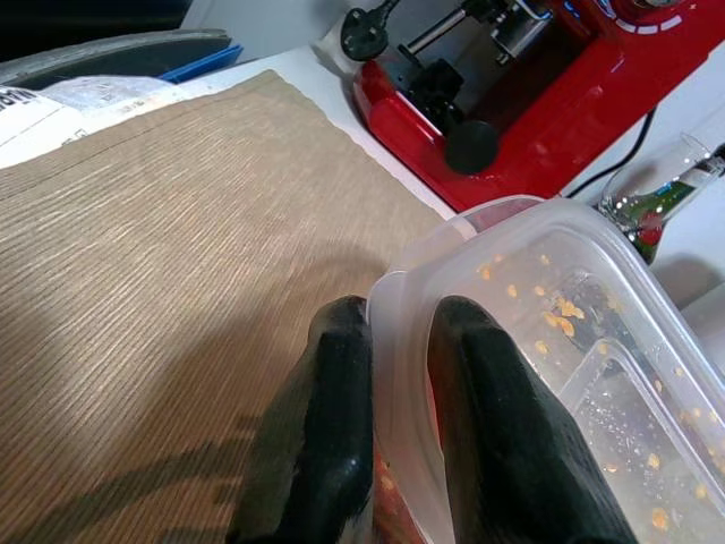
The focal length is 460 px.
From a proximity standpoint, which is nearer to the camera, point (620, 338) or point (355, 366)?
point (355, 366)

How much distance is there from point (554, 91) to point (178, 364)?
386 millimetres

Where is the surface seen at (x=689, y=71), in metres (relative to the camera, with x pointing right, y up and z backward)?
(0.257, 0.160, -0.367)

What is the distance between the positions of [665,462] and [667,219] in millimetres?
483

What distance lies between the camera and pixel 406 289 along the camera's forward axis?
0.114 meters

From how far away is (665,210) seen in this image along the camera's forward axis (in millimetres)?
535

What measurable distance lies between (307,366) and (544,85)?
17.89 inches

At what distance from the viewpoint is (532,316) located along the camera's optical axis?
15.1cm

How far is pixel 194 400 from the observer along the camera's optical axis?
13.1 centimetres

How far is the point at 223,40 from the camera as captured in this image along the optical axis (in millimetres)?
561

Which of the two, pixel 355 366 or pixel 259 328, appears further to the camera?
pixel 259 328

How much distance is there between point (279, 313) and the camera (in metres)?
0.180

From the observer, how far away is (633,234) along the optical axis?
543 millimetres

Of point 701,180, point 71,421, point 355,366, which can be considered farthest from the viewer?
point 701,180

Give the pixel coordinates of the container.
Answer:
(565, 330)

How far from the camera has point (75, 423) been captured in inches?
4.23

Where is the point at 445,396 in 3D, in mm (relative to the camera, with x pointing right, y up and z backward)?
(13, -21, -78)

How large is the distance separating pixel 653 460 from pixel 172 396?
0.484 feet
